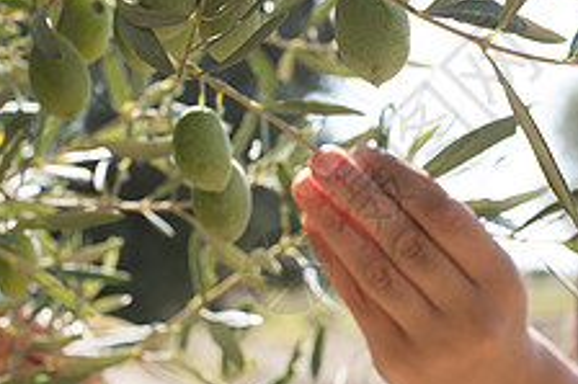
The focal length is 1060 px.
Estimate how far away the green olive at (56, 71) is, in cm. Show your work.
Edges: (59, 34), (59, 119)
Real size ~ 2.8 cm
Size in the image = 119 - 34 = 85 px
Distance from the camera = focal length * real size / size in the image = 1060 * 2.8 / 85 = 34.9 cm
